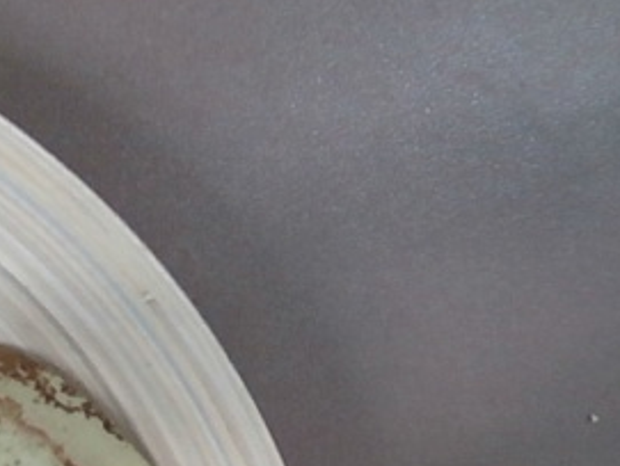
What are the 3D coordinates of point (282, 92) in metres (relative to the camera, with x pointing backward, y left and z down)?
(-0.195, 0.007, -0.030)

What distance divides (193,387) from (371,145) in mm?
72

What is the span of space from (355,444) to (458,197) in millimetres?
59

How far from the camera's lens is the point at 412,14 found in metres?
0.200

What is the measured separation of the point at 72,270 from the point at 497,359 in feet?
0.329

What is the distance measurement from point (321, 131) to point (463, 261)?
4.3 centimetres

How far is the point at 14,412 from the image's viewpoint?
0.143 m

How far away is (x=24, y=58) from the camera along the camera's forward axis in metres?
0.186

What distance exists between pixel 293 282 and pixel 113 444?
60 millimetres

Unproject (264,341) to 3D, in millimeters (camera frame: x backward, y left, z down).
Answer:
(-194, 10, 24)

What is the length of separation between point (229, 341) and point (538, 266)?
0.232 feet

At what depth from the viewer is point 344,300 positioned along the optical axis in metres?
0.197

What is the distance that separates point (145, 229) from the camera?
19.0 cm

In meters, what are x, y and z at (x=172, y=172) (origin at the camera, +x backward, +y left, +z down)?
(-0.191, 0.030, -0.013)

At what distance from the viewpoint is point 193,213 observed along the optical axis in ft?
0.629

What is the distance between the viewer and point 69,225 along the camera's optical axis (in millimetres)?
148

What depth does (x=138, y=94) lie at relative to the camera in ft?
0.623

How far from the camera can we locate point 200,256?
0.192m
